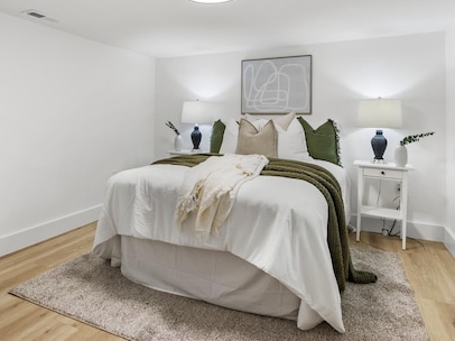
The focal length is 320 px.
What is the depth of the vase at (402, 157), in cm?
328.3
